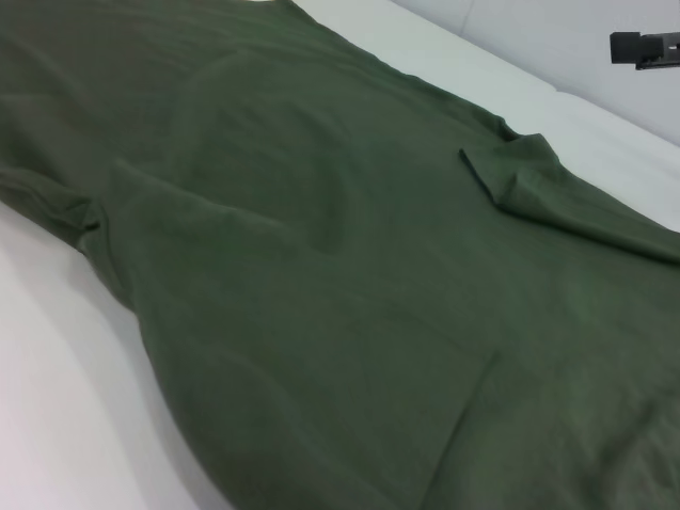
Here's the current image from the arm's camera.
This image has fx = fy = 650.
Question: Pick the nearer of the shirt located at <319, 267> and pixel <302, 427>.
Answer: Pixel <302, 427>, by the look of it.

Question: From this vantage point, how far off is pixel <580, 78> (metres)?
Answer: It's about 0.925 metres away.

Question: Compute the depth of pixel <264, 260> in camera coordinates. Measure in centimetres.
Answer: 32.1 centimetres.

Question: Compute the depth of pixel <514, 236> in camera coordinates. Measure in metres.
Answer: Close to 0.459 metres.

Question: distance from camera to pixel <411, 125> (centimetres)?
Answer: Depth: 59.3 centimetres.

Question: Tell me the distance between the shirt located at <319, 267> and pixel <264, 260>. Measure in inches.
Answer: It's about 1.3 inches.

